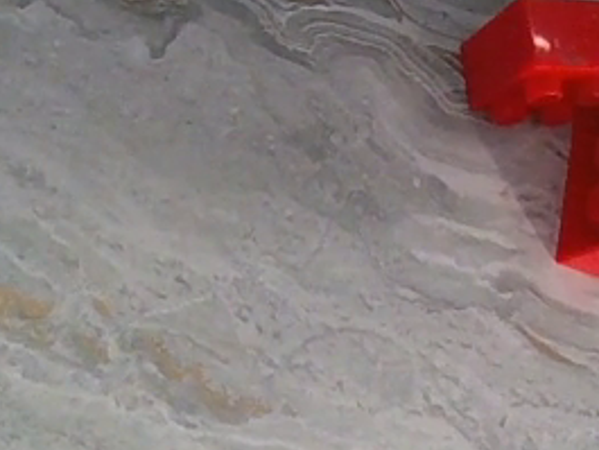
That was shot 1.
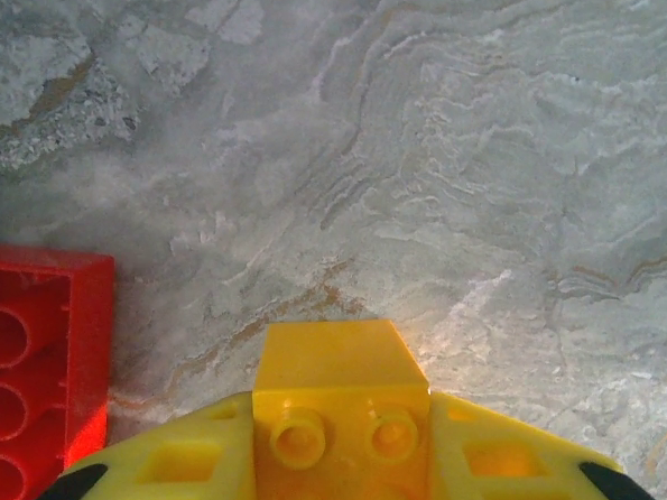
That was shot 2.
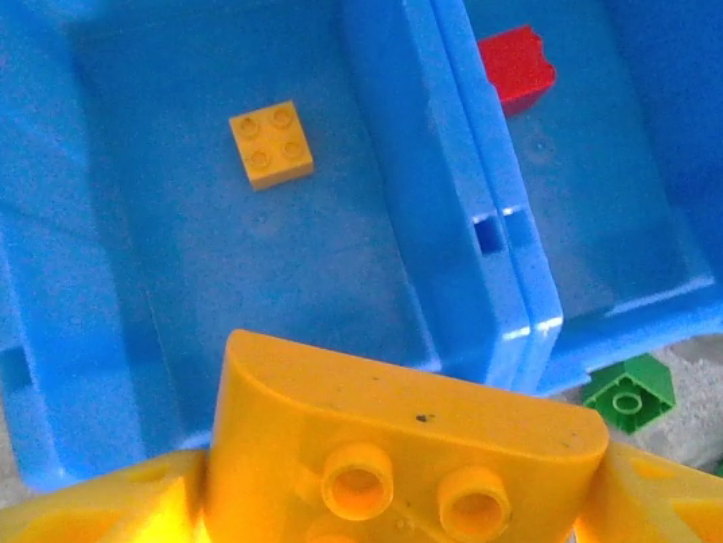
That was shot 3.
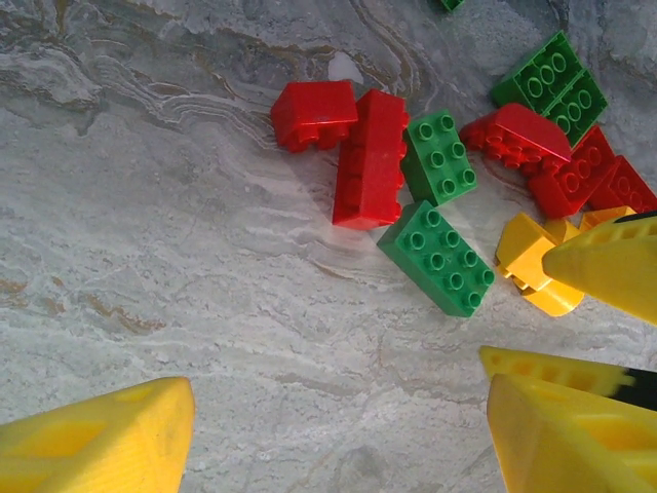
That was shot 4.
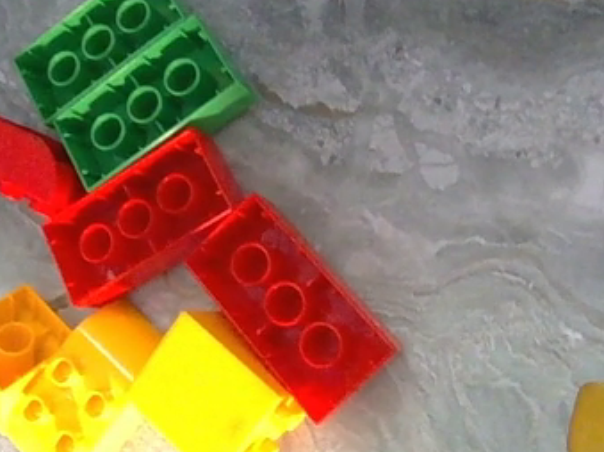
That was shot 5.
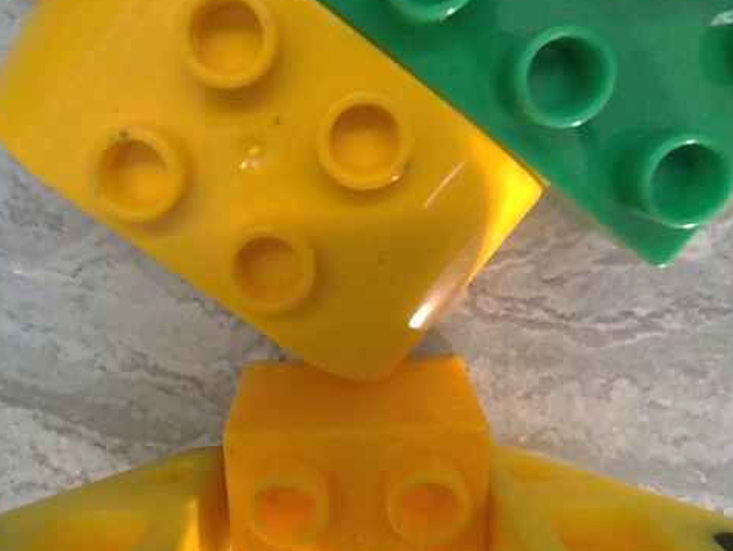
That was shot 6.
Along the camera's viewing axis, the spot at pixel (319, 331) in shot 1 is 22 cm out.
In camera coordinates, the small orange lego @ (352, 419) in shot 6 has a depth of 8 cm.
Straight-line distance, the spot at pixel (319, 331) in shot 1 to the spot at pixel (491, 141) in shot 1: 8 cm.
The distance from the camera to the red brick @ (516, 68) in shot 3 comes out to 25 cm.
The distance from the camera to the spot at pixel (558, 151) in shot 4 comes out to 24 cm.
